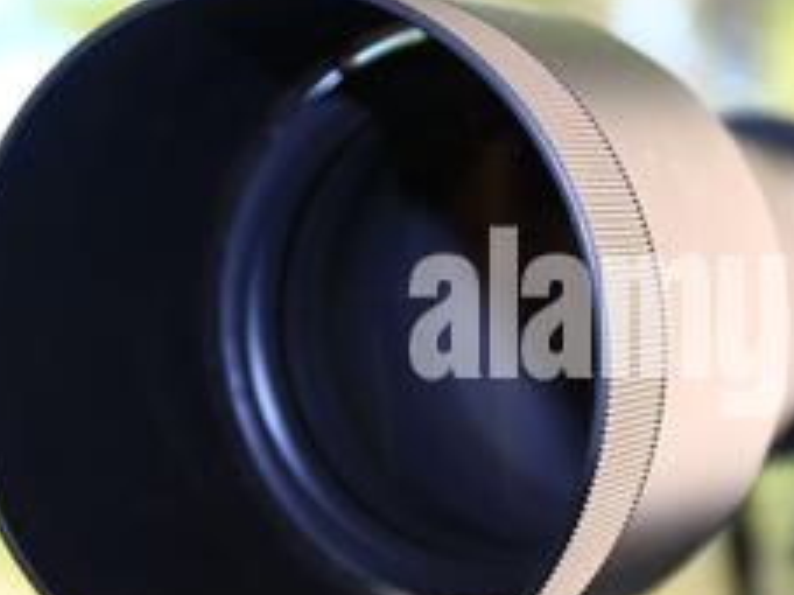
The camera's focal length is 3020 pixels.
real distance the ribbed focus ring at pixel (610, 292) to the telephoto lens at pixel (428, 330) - 10 centimetres.
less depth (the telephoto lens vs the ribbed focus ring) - The ribbed focus ring.
